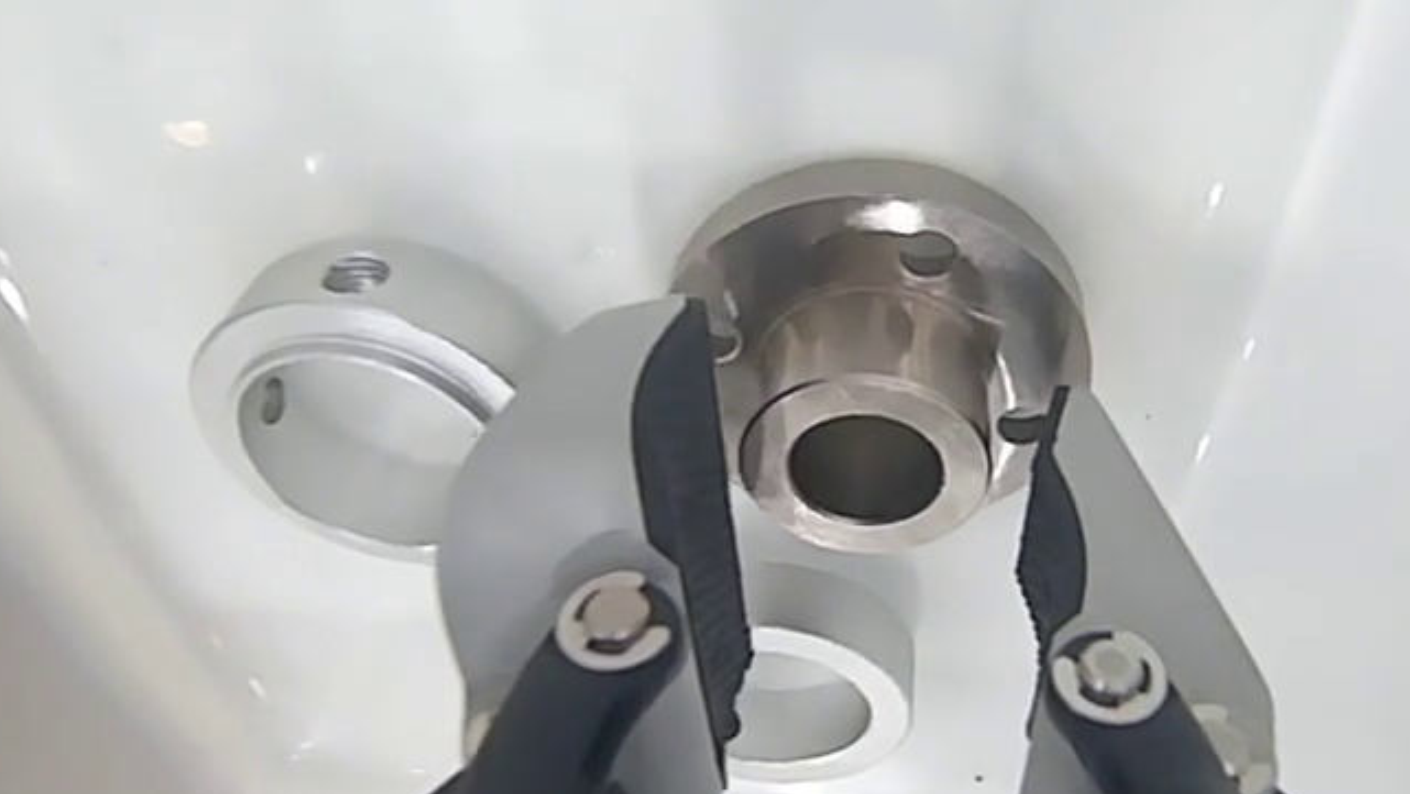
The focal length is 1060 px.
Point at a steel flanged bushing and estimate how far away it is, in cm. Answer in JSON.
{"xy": [880, 278], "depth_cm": 12.3}
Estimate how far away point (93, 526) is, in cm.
17.6
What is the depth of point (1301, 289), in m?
0.13
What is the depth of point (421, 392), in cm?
15.2
